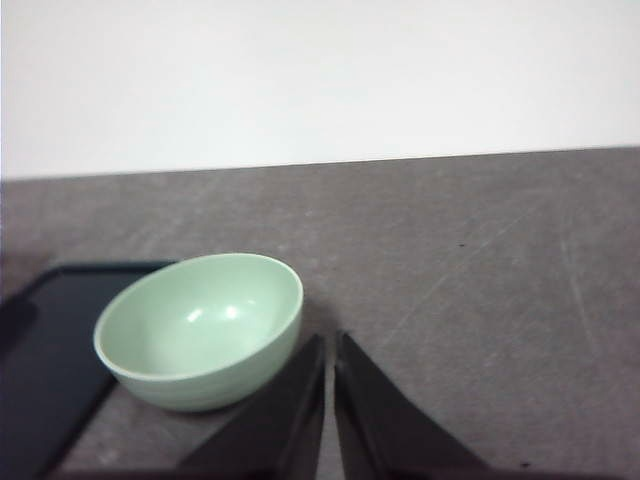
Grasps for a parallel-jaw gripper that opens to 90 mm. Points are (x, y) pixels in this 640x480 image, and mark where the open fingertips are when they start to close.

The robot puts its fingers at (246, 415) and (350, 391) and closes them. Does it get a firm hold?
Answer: No

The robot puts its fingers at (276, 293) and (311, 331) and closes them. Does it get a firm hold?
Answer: No

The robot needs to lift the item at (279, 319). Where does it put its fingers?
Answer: [[85, 416], [166, 364]]

